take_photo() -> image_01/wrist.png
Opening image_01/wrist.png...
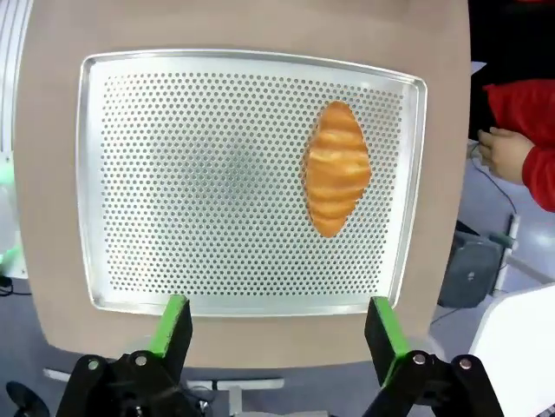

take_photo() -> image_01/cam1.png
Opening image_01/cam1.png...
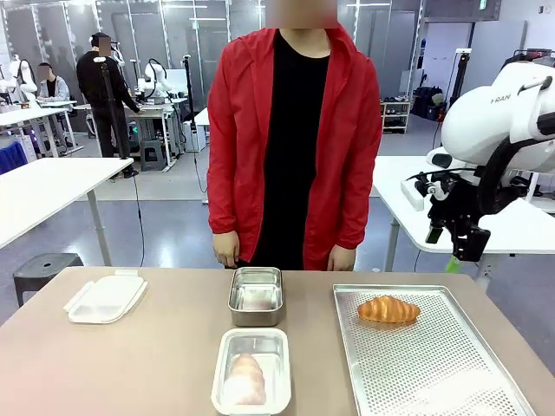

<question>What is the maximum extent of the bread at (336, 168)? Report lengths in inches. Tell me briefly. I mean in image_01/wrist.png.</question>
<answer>5in, roughly.</answer>
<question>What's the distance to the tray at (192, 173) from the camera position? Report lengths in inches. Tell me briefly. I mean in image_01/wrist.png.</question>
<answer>Around 13in.</answer>
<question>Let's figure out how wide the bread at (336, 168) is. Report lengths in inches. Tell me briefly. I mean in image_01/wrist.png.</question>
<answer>Just about 3in.</answer>
